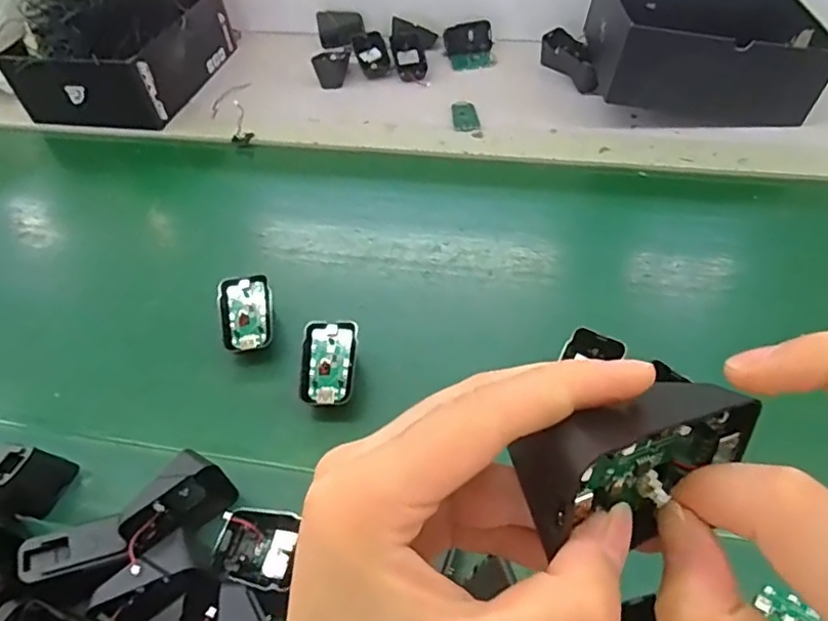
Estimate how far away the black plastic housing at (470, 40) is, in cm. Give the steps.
Opposite edges: (443, 41), (491, 34)
Physical size ≈ 6.9 cm
Apparent size = √((491 - 443)² + (41 - 34)²) = 49 px
Focal length ≈ 590 px
Depth = focal length · physical size / apparent size = 590 · 6.9 / 49 = 83.1 cm
